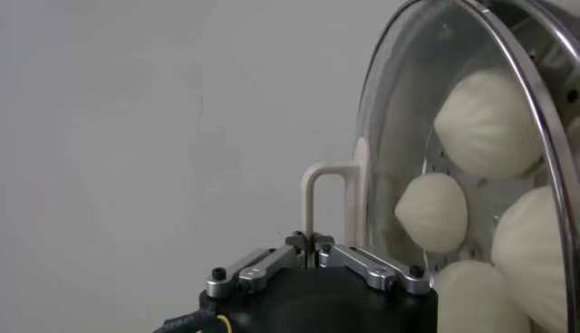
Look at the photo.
Q1. what depth is the spot at pixel (222, 98) at
Roughly is fine.
A1. Roughly 20 in from the viewpoint.

Q2. Between the spot at pixel (109, 214) and the spot at pixel (91, 76), what's the distance? Roughly is fine.
A2. The distance is about 9 in.

Q3. The spot at pixel (205, 101) to the spot at pixel (240, 146), how far? Roughly is fine.
A3. Somewhere around 4 in.

Q4. the camera and the spot at pixel (240, 146) less than 10 in apart? Write 1 for yes and 0 for no.
A4. 0

Q5. Camera-wise, the spot at pixel (205, 101) or the spot at pixel (225, 287), which is closer?
A5. Going with the spot at pixel (225, 287).

Q6. Please tell me the depth of the spot at pixel (362, 35) as seen from the camera. Roughly is fine.
A6. Looks like 20 in.

